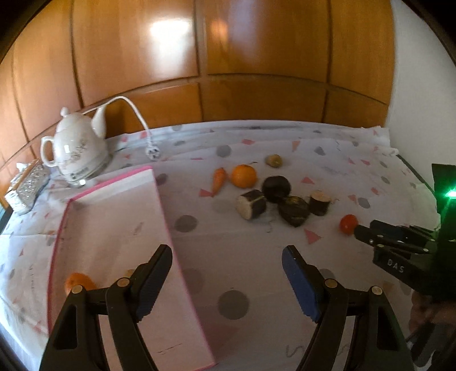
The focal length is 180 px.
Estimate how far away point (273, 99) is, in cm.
43.4
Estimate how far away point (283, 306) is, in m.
0.142
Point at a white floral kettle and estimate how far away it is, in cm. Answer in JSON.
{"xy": [79, 148], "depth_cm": 27.9}
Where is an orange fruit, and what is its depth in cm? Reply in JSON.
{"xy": [242, 175], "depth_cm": 26.7}
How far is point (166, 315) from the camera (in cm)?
13.5
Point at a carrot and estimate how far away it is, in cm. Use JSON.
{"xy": [219, 178], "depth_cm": 28.0}
